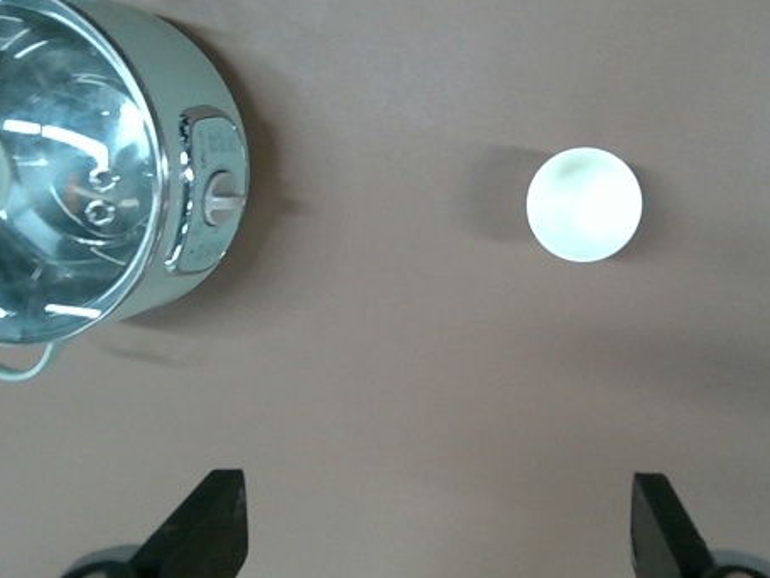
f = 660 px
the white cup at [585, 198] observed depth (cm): 46.4
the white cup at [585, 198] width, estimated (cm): 7.7
